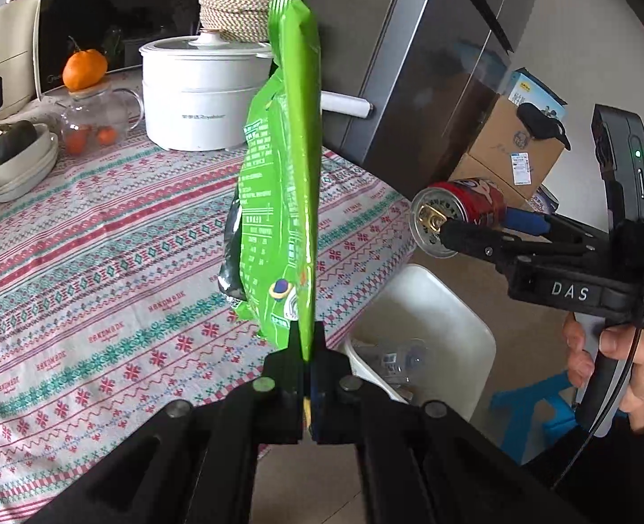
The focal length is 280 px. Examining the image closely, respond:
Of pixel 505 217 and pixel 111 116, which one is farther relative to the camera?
pixel 111 116

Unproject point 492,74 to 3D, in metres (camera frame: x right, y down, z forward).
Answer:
(0.663, -0.704, 0.709)

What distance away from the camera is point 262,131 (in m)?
0.130

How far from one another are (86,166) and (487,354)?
726mm

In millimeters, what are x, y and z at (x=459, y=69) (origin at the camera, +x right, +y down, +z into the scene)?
(382, -516, 539)

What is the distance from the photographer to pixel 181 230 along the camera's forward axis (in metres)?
0.291

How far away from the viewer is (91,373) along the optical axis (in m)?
0.160

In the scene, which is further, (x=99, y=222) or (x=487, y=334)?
(x=487, y=334)

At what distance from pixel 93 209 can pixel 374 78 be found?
547 mm

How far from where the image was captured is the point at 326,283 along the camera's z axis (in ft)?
0.989

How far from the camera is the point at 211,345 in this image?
0.222 m

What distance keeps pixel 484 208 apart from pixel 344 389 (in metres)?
0.152

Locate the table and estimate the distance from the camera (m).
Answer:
(72, 265), 0.211 m

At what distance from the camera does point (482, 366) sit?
0.362 meters

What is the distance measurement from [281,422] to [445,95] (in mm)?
809

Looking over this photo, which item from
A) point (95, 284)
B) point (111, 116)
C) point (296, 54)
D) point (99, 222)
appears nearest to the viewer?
point (296, 54)

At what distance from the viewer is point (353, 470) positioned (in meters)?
0.425

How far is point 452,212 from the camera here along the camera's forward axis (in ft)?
0.508
